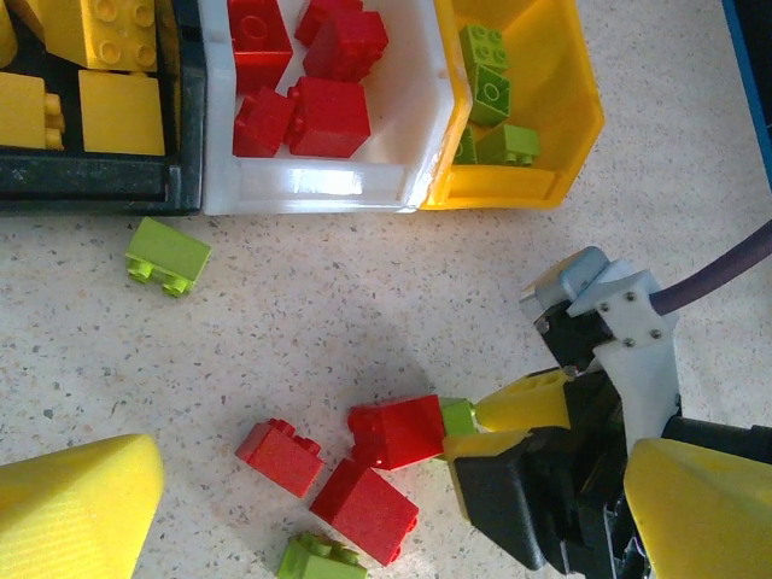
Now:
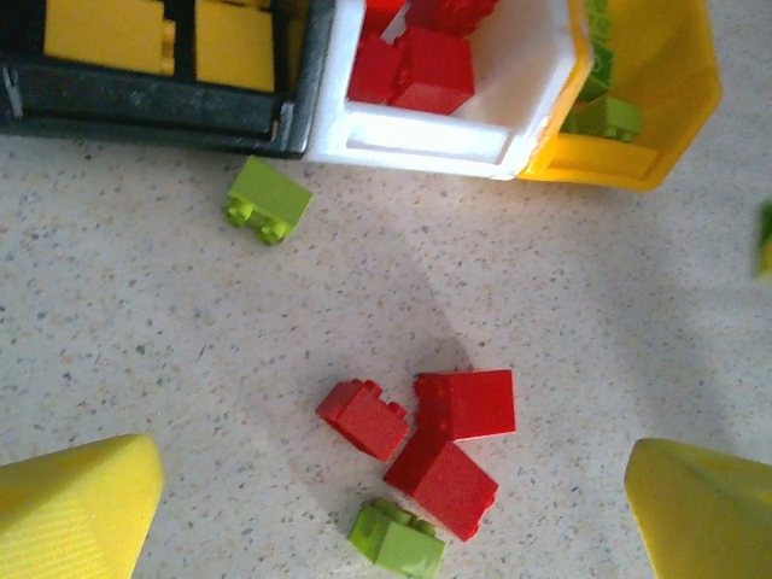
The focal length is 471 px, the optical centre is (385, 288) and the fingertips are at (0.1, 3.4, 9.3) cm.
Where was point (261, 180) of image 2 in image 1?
[156, 240]
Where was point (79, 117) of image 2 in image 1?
out of view
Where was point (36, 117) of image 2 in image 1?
out of view
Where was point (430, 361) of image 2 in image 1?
[349, 392]
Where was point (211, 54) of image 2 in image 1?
[98, 125]
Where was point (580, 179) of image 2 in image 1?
[484, 204]
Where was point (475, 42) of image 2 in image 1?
[370, 85]
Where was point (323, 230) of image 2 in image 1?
[233, 277]
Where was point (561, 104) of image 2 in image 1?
[448, 141]
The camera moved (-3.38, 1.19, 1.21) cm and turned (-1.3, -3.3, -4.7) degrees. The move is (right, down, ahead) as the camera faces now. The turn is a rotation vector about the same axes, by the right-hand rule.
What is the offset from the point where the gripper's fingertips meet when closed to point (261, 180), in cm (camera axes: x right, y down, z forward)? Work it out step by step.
Same point in image 1: (156, 240)
Lens distortion: small
Without the rotation = (156, 240) rotated by (1.3, 3.3, 4.7) degrees = (193, 213)
Parallax in x = 193 - 261 = -68 px
Pixels from centre = 193 - 385 = -192 px
Depth = (focal length * move right - pixels from centre * move ahead) / parallax = (471 * (-3.38) - (-192) * 1.21) / (-68) = (-1591.98 - (-232.32)) / (-68) = -1359.66 / (-68) = 20.0 cm
Right of the camera = (x - centre x) * depth / focal length = (261 - 385) * 20.0 / 471 = -5.3 cm
Down from the camera = (y - centre y) * depth / focal length = (180 - 288) * 20.0 / 471 = -4.6 cm
Offset = (right, down, depth) - fingertips = (-5.3, -4.6, 20.0) - (0.1, 3.4, 9.3) = (-5.4, -8.0, 10.7) cm
Between the fingers? no
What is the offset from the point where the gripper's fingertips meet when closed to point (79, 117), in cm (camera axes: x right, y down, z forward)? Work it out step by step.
Same point in image 1: out of view, so can't triangulate
Depth ≈ 17.1 cm
Right of the camera ≈ -11.3 cm
Down from the camera ≈ -6.3 cm
Offset = (right, down, depth) - fingertips = (-11.3, -6.3, 17.1) - (0.1, 3.4, 9.3) = (-11.4, -9.7, 7.8) cm
Between the fingers? no
